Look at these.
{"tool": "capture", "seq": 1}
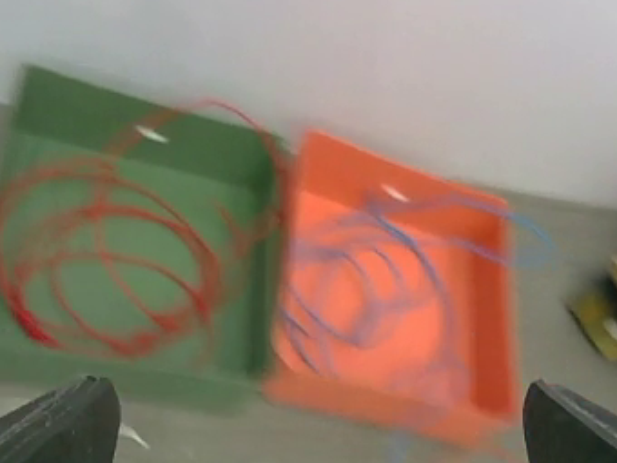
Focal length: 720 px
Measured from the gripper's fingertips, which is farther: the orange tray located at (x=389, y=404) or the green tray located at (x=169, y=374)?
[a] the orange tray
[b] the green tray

a

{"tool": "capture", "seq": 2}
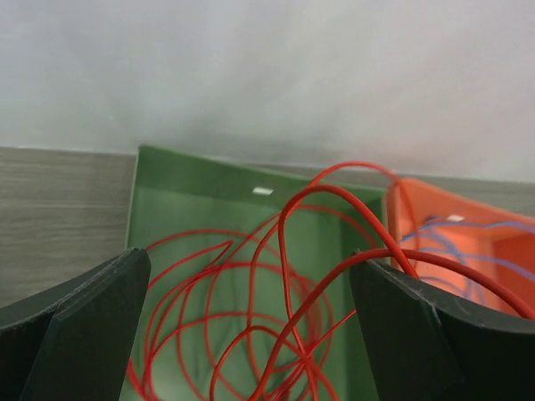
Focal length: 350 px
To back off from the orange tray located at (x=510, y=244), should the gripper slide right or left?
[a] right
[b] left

b

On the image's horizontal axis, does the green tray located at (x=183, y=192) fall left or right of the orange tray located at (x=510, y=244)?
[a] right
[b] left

b

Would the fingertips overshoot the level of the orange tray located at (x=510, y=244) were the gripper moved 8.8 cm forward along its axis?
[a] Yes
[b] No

b

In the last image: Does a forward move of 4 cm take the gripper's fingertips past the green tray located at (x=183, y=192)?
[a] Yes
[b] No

b

